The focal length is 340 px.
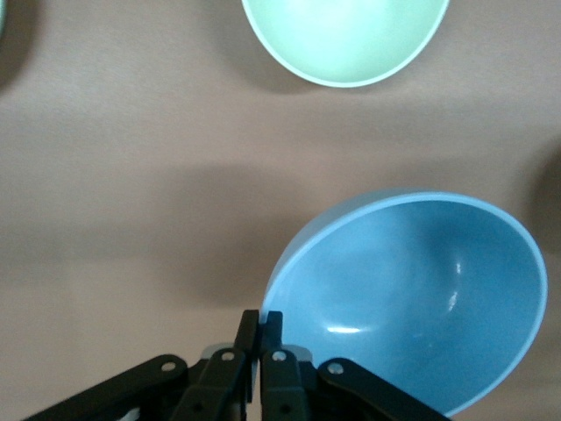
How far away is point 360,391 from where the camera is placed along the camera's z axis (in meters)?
0.098

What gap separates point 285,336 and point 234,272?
0.148 m

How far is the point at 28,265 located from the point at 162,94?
194 millimetres

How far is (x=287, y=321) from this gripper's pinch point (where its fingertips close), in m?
0.021

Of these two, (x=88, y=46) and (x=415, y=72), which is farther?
(x=415, y=72)

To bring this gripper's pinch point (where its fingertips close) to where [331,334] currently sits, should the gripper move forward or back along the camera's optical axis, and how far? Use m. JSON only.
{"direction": "forward", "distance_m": 0.032}

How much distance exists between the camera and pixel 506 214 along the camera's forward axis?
142 millimetres

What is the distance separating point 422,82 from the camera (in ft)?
0.926

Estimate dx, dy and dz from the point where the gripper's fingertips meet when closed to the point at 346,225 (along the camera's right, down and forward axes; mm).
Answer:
(44, -56, 14)

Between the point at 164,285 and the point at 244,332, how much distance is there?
20.2 cm

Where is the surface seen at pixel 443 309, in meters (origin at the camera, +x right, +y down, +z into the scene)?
(0.090, 0.053, 0.189)

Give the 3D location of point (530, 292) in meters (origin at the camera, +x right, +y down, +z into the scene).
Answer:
(0.114, 0.036, 0.155)

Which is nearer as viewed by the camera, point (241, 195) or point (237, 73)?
point (237, 73)

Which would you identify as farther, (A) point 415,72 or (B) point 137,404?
(A) point 415,72

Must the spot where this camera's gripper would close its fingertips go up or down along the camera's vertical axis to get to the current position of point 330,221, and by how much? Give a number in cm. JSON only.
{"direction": "up", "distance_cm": 5.9}

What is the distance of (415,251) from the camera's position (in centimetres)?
18.8

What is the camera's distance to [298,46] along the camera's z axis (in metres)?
0.247

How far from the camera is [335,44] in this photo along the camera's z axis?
0.256m

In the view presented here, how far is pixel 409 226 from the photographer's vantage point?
0.593 ft

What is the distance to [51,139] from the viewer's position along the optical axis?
0.880 feet

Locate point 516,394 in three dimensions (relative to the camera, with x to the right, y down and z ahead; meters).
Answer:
(0.278, 0.214, 0.401)

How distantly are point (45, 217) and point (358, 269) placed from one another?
0.867 feet

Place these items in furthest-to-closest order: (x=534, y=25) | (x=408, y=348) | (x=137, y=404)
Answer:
(x=534, y=25) > (x=408, y=348) > (x=137, y=404)

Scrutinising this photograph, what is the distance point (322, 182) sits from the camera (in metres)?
0.301

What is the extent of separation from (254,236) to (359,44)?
0.587ft

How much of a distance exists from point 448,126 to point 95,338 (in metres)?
0.384

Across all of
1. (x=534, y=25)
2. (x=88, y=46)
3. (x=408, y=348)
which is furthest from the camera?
(x=534, y=25)
